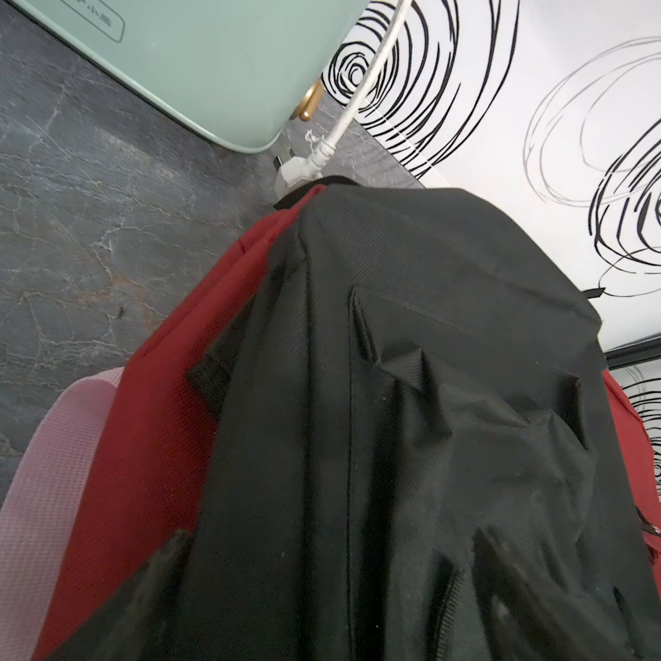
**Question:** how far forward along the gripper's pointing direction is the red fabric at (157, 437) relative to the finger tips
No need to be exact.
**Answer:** The red fabric at (157, 437) is 3 centimetres ahead.

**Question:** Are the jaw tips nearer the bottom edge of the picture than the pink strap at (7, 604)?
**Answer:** No.

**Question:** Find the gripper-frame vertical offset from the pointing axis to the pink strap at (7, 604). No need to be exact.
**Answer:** The up/down move of the end effector in its own frame that lines it up with the pink strap at (7, 604) is 5 centimetres down.

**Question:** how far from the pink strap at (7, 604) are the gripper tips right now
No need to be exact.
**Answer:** The pink strap at (7, 604) is 13 centimetres away.

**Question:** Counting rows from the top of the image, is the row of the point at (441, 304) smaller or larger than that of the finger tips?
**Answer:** The row number is smaller for the point at (441, 304).

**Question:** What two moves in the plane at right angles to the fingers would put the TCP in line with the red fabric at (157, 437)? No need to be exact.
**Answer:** About 5 centimetres to the left and 1 centimetre up.

